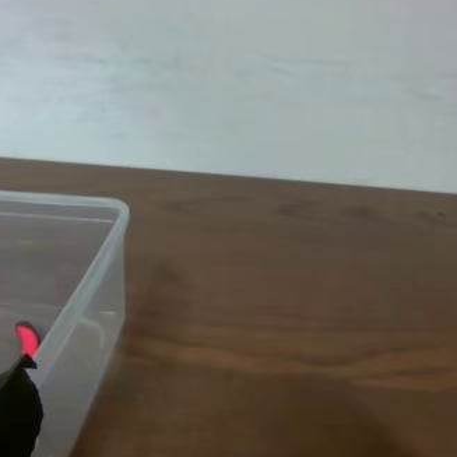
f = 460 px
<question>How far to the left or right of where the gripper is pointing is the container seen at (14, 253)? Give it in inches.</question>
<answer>left 7.0 in</answer>
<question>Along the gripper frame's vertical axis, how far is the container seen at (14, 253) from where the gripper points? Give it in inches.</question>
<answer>down 3.1 in</answer>
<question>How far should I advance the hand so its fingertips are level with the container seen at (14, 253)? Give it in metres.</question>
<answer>0.229 m</answer>
